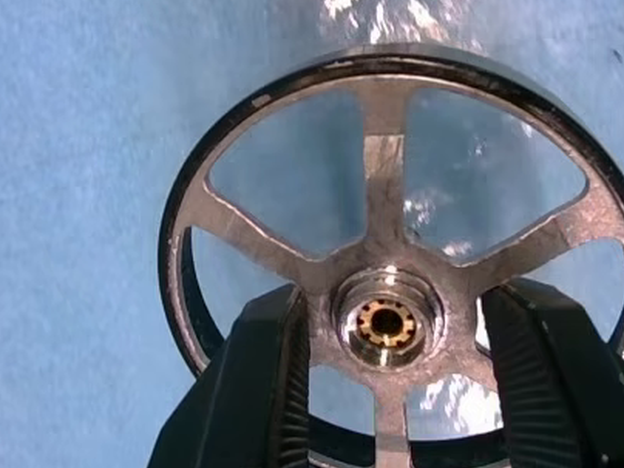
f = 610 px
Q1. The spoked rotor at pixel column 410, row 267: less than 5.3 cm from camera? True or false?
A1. false

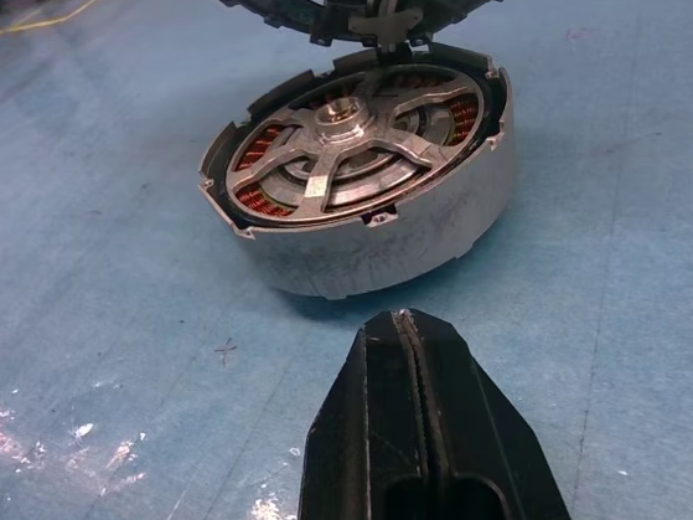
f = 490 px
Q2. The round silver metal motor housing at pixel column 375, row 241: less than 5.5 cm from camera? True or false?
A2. false

